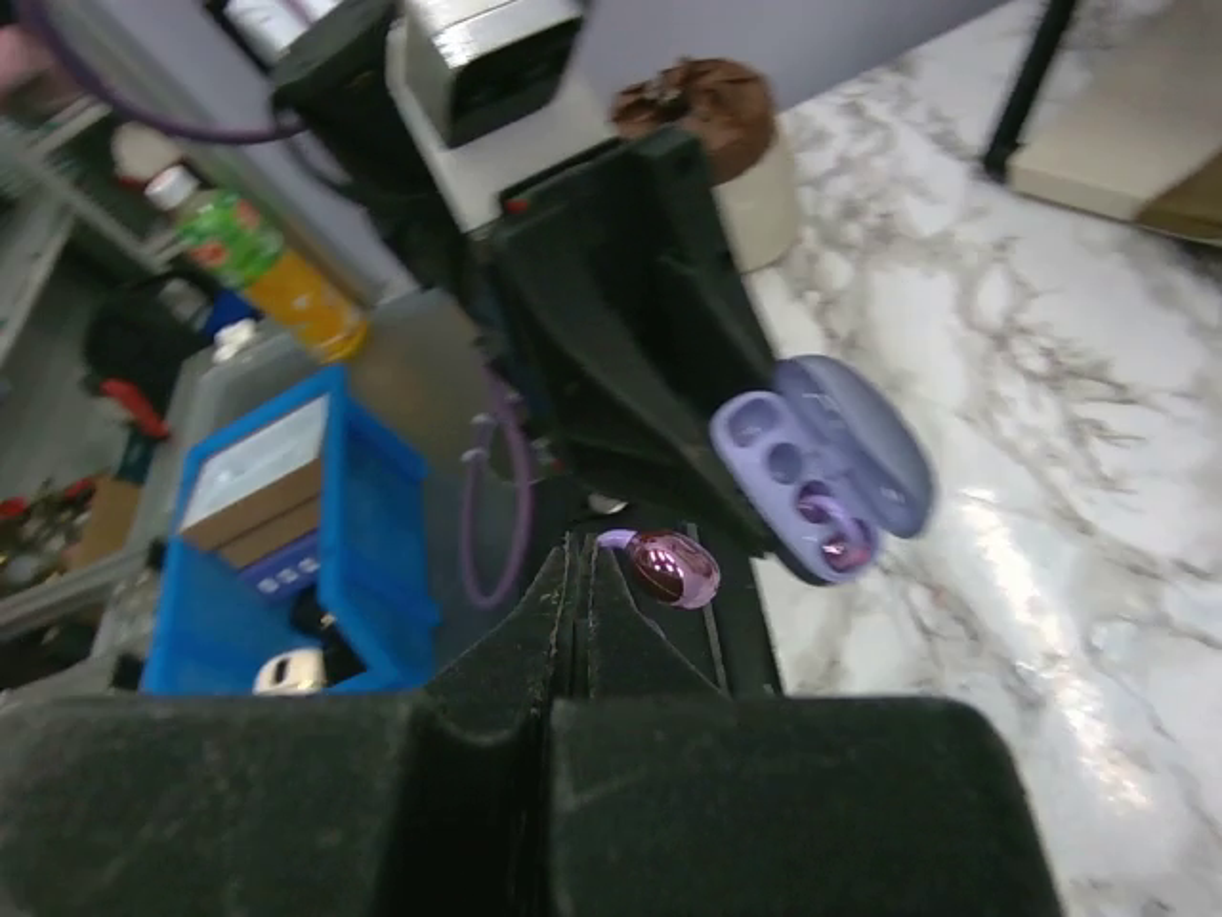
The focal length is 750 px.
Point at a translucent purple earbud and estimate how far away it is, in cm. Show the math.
Location: (676, 572)
Edge pixels: (637, 531), (707, 601)
Size in the image = √((707 - 637)² + (601 - 531)²) = 99 px
Physical size ≈ 1.9 cm
Depth = focal length · physical size / size in the image = 750 · 1.9 / 99 = 14.4 cm
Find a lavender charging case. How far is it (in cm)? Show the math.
Location: (825, 434)
Edge pixels: (773, 392), (881, 545)
Size in the image = √((881 - 773)² + (545 - 392)²) = 187 px
Physical size ≈ 5.4 cm
Depth = focal length · physical size / size in the image = 750 · 5.4 / 187 = 21.7 cm
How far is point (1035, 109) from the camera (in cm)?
49.7
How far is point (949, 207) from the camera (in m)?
0.525
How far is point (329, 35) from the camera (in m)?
0.248
